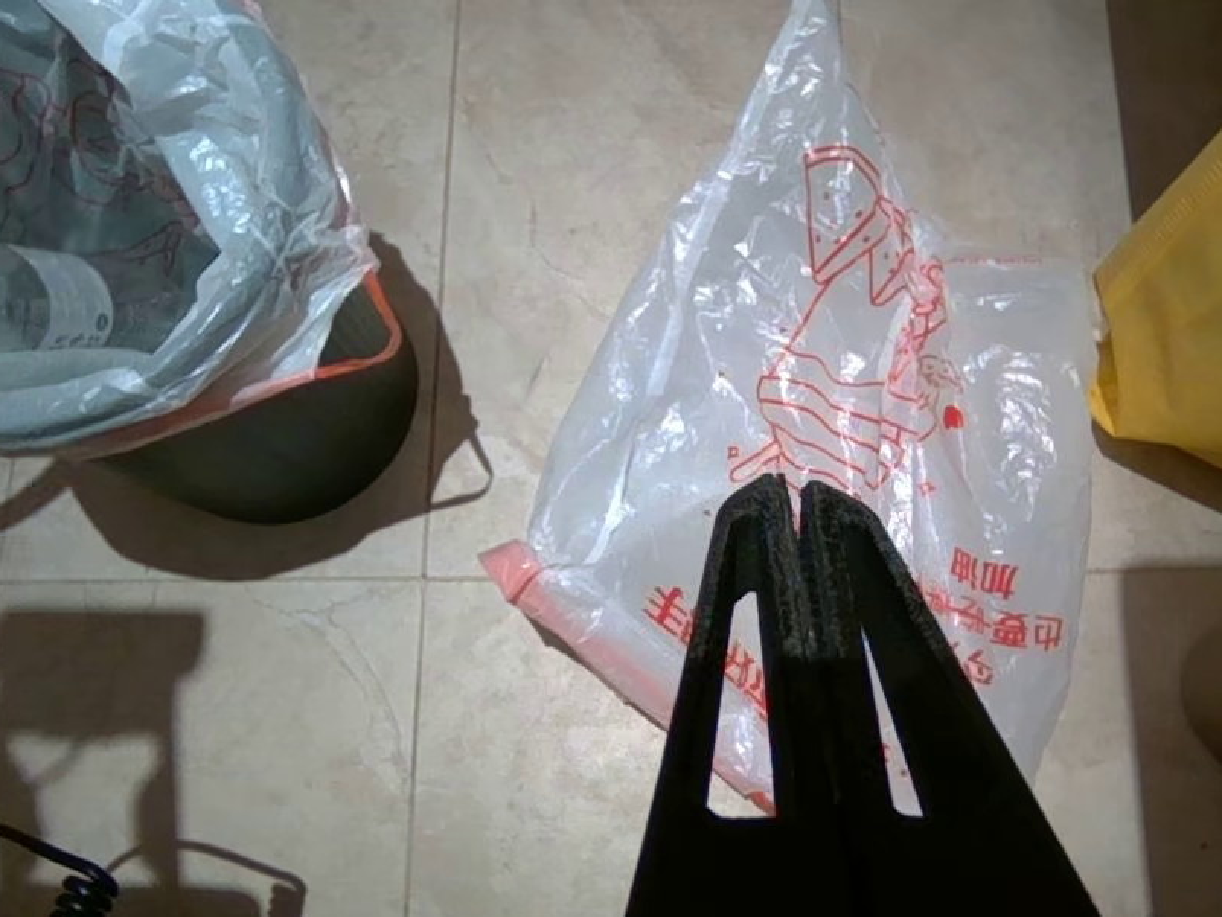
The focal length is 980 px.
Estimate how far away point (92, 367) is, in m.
0.436
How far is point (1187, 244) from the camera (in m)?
0.563
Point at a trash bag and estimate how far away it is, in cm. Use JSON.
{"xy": [840, 355], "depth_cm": 62.9}
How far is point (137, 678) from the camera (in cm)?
66.5
